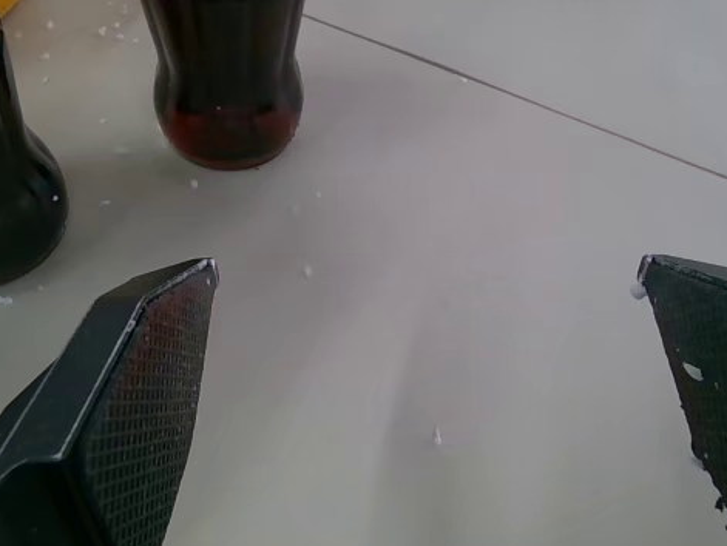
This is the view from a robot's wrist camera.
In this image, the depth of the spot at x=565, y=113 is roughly 11.9 in.
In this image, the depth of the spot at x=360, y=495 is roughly 7.2 in.
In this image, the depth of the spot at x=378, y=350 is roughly 8.3 in.
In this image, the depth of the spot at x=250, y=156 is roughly 9.2 in.
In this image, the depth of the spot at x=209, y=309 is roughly 3.9 in.
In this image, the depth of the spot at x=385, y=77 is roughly 11.4 in.
